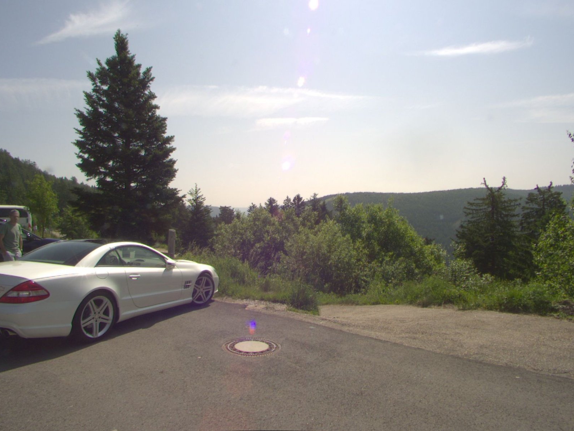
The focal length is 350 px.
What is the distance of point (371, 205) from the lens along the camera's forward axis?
18328 mm

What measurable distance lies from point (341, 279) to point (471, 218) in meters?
49.3

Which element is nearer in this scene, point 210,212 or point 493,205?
point 210,212

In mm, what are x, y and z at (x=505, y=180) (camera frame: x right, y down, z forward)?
(31842, -4960, 53691)

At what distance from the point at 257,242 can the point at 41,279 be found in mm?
19048

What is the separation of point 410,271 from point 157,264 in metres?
13.3

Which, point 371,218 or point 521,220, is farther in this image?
point 521,220

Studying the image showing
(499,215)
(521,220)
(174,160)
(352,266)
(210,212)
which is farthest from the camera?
(499,215)

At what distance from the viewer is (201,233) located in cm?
2981

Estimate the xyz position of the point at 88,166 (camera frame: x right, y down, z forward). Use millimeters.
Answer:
(-10173, -2412, 17477)

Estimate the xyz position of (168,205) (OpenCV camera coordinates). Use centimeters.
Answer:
(-683, -57, 1982)

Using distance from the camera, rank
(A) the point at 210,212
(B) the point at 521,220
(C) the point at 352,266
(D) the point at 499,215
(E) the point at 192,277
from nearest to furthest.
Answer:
(E) the point at 192,277, (C) the point at 352,266, (A) the point at 210,212, (B) the point at 521,220, (D) the point at 499,215

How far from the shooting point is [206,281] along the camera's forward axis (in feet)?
23.1

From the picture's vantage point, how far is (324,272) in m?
15.2

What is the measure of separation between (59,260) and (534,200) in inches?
2345

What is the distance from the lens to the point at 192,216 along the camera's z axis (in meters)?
30.9

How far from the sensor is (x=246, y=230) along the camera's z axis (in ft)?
81.6

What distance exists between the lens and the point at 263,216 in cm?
2445

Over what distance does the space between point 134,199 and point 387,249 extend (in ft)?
41.6

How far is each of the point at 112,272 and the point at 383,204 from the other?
15.5 meters

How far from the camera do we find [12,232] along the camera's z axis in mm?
6998

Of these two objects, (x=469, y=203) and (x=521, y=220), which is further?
(x=469, y=203)

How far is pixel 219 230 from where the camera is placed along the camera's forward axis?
3196 cm
